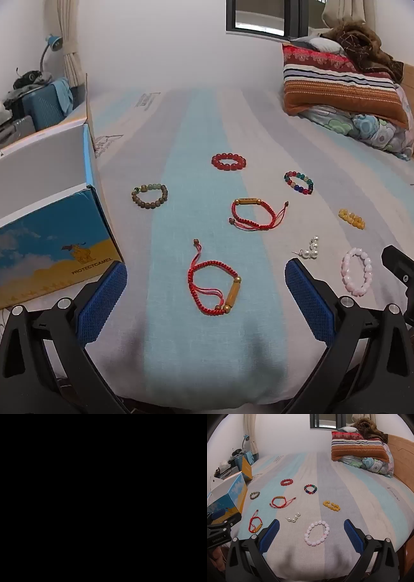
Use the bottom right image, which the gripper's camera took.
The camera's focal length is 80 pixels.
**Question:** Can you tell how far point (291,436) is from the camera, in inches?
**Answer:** That's 36.4 in.

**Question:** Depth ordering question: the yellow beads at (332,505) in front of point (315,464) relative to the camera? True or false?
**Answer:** True.

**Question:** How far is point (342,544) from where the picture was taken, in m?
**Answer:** 0.169 m or so.

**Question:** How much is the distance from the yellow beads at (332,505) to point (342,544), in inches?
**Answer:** Best guess: 5.4 in.

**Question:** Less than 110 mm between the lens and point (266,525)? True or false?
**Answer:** False.

